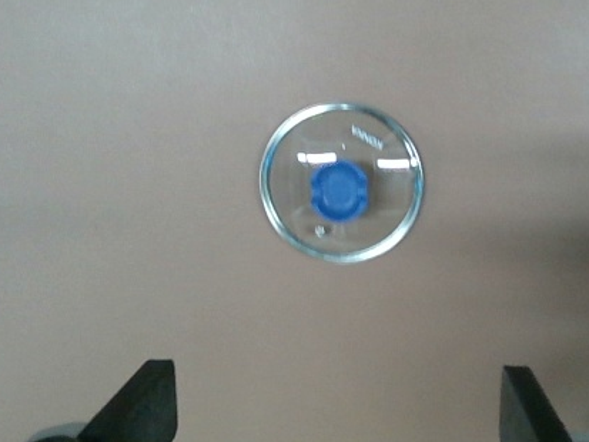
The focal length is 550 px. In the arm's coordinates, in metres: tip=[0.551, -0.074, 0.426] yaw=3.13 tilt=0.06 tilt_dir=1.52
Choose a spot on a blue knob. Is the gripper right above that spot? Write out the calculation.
Blue knob: pixel (338, 183)
Where the gripper would land: (364, 196)
Offset right in the picture ≈ -0.024 m
Offset up in the picture ≈ 0.014 m
Picture right, in the arm's axes = (cos(yaw), sin(yaw)) = (cos(3.13), sin(3.13)) = (-1.000, 0.012)
Picture up, in the arm's axes = (-sin(yaw), cos(yaw)) = (-0.012, -1.000)
Move = offset right × picture right + offset up × picture up = -0.024 × (-1.000, 0.012) + 0.014 × (-0.012, -1.000) = (0.024, -0.014) m
New position = tip + move = (0.551, -0.074) + (0.024, -0.014) = (0.575, -0.088) m
Distance to move = √(0.024² + (-0.014)²) = 0.028 m
Lined up (within 0.02 m)? 0.028 ≥ 0.02, so no
